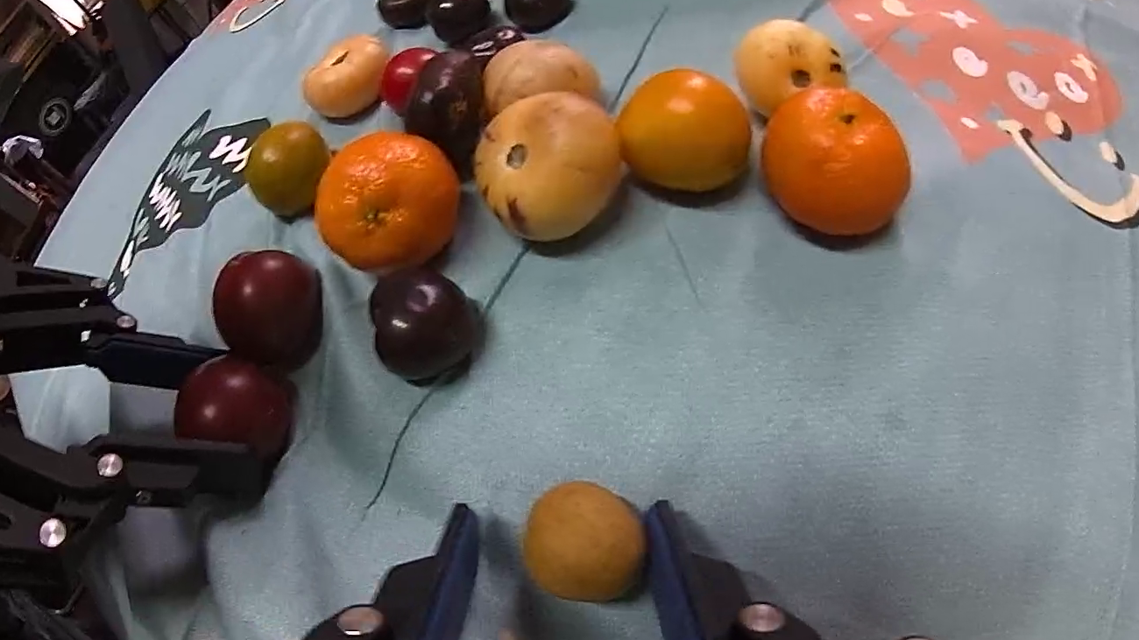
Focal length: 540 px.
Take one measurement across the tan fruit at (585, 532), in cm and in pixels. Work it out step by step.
Physical size ≈ 2.7 cm
Edge pixels: (574, 602), (594, 483)
Size in the image = √((594 − 574)² + (602 − 483)²) = 121 px
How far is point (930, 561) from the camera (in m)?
0.101
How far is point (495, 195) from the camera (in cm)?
14.9
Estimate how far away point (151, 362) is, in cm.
14.5
